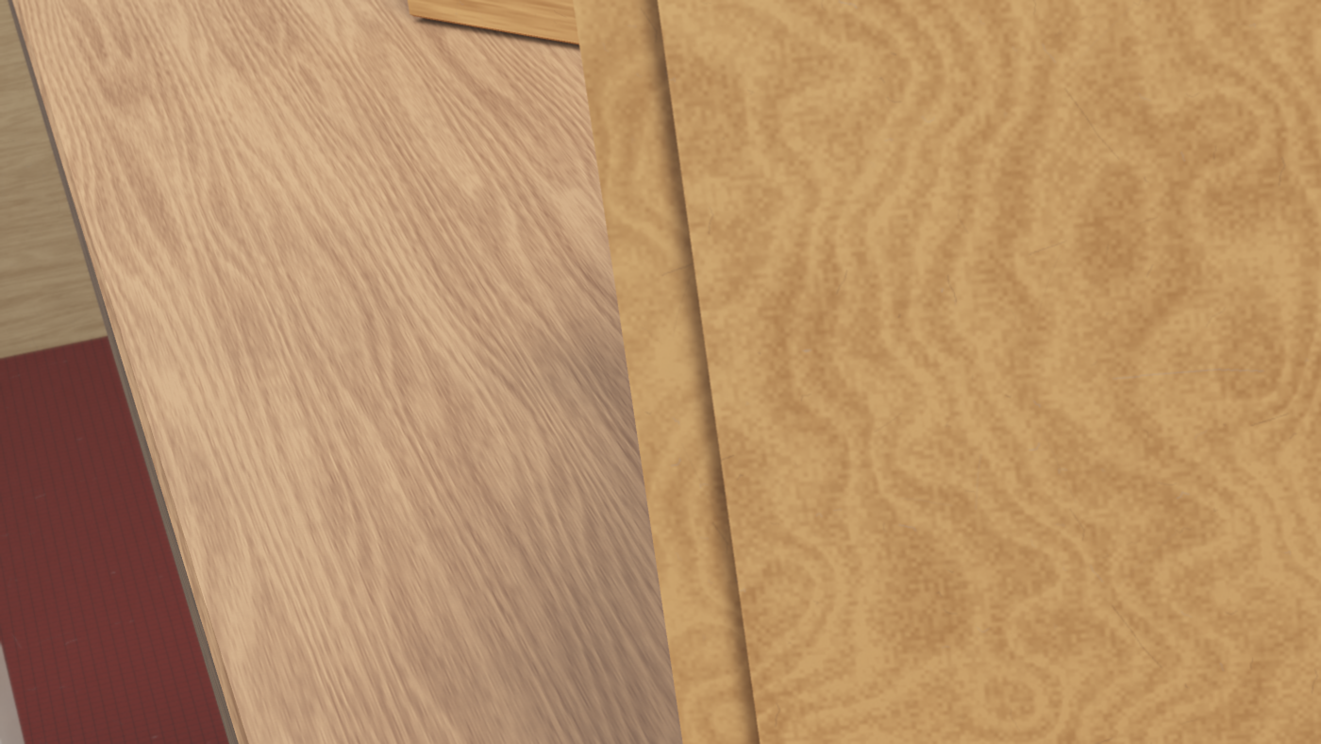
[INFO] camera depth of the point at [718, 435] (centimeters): 55.5
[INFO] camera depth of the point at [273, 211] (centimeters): 104.3
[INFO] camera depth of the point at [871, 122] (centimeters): 53.0
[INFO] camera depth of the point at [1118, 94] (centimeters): 52.4
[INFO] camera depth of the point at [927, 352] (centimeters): 54.5
